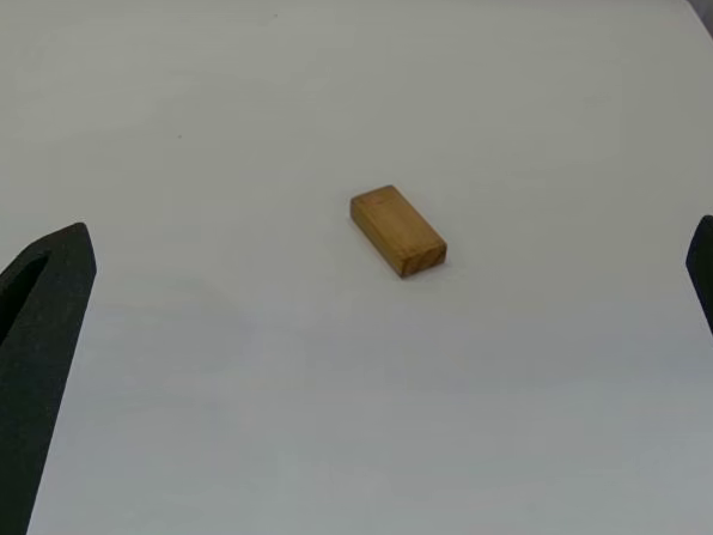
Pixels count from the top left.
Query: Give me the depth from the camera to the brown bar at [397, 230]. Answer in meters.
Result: 0.431
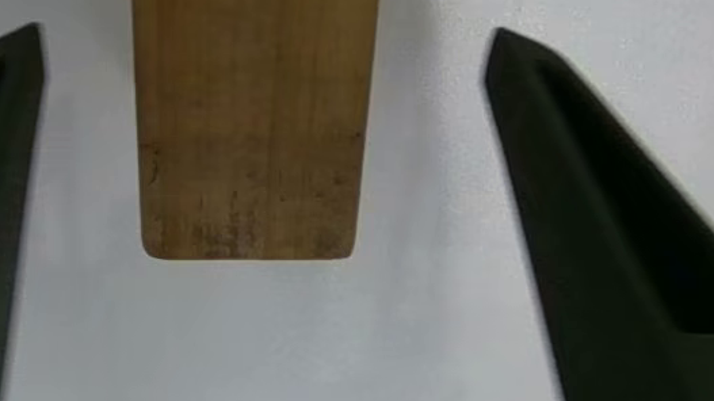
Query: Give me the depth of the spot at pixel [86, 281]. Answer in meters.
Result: 0.210
